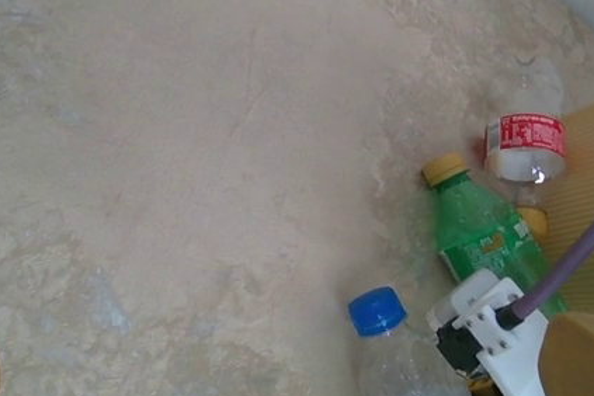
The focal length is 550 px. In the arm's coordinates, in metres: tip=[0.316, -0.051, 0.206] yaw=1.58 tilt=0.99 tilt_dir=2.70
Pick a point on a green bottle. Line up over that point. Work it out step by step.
Green bottle: at (487, 232)
Going straight down, the gripper lands at: (21, 359)
Offset right in the picture ≈ 0.281 m
Offset up in the picture ≈ 0.086 m
Picture right, in the arm's axes = (cos(yaw), sin(yaw)) = (cos(1.58), sin(1.58)) = (-0.009, 1.000)
Picture up, in the arm's axes = (-sin(yaw), cos(yaw)) = (-1.000, -0.009)
Move = offset right × picture right + offset up × picture up = 0.281 × (-0.009, 1.000) + 0.086 × (-1.000, -0.009) = (-0.089, 0.280) m
New position = tip + move = (0.316, -0.051) + (-0.089, 0.280) = (0.227, 0.229) m
Distance to move = √((-0.089)² + 0.280²) = 0.294 m
Lined up before the move (within 0.02 m)? 0.294 ≥ 0.02, so no
